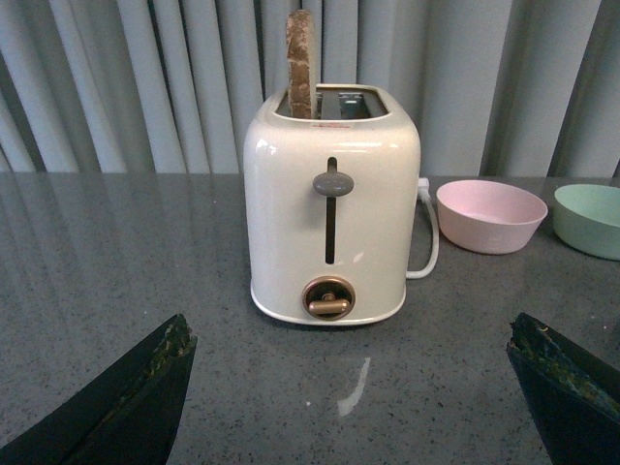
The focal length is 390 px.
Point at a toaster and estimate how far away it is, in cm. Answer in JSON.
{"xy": [330, 179], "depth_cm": 22.4}
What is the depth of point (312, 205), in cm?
25.1
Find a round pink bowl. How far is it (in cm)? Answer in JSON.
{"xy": [505, 205], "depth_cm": 46.7}
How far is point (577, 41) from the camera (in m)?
0.513
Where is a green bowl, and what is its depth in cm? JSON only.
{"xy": [599, 228], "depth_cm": 39.0}
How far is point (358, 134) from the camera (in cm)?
24.4
